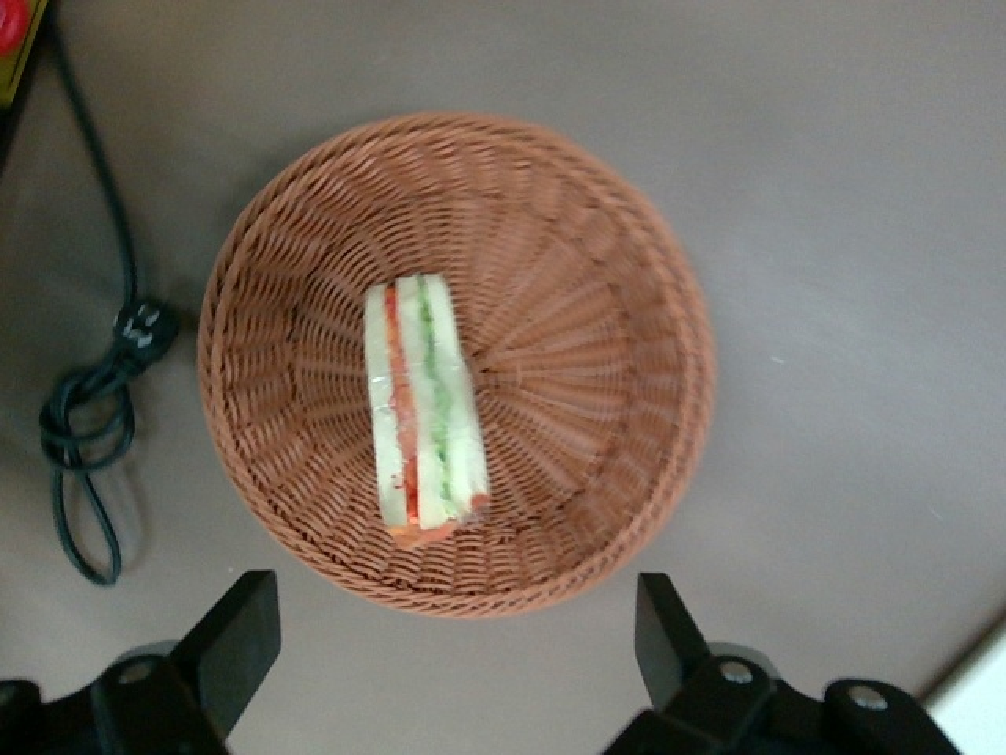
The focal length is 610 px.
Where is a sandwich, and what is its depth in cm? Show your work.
Position in the image: (420, 408)
Opposite edges: (371, 417), (475, 402)
Size in the image = sqrt((475 - 371)^2 + (417 - 402)^2) = 105 px
Physical size ≈ 5.5 cm
Distance from the camera = focal length * physical size / size in the image = 610 * 5.5 / 105 = 32.0 cm
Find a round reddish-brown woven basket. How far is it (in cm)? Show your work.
Position in the image: (629, 378)
Opposite edges: (198, 348), (712, 382)
Size in the image = sqrt((712 - 198)^2 + (382 - 348)^2) = 515 px
Physical size ≈ 29.3 cm
Distance from the camera = focal length * physical size / size in the image = 610 * 29.3 / 515 = 34.7 cm
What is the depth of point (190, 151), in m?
0.376
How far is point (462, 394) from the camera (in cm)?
32.5
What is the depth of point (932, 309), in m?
0.363
